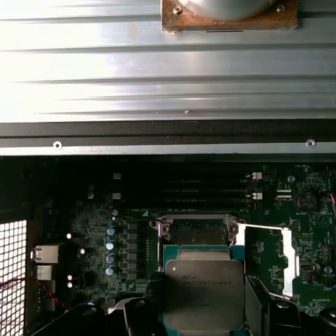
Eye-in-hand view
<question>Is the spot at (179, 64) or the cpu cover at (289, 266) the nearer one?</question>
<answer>The cpu cover at (289, 266).</answer>
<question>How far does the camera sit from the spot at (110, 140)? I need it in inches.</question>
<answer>6.0 in.</answer>
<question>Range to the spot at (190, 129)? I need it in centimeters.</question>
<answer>14.9 cm.</answer>
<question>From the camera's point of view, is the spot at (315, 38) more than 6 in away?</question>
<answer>Yep.</answer>
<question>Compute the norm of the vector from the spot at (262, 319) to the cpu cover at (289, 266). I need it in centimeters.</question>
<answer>14.6 cm.</answer>
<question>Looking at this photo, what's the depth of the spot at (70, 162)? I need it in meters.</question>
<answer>0.306 m.</answer>
